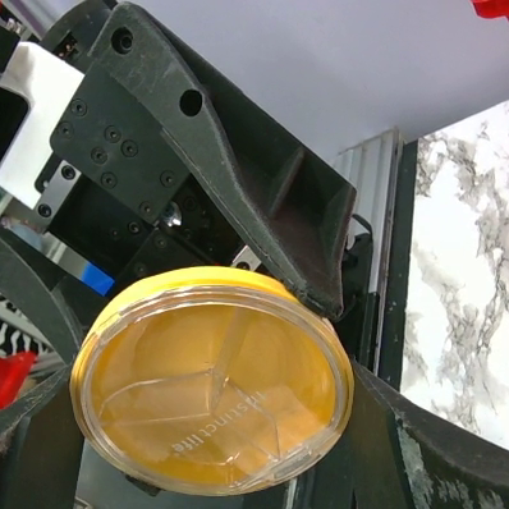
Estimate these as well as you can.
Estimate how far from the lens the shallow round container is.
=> Roughly 14.1 centimetres.
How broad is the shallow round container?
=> Roughly 7.2 centimetres.
